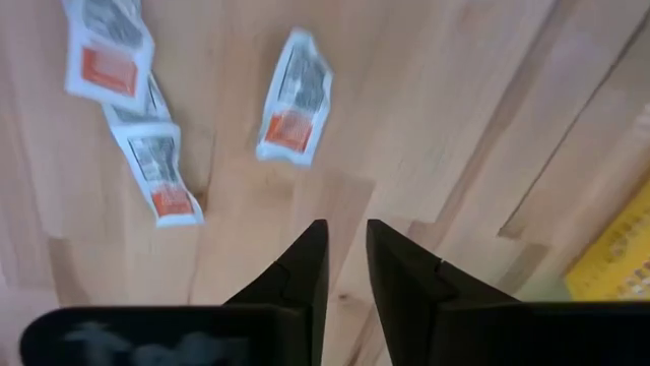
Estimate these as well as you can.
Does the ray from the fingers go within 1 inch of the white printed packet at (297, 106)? No.
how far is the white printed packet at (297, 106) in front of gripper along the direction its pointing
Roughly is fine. Approx. 6 centimeters.
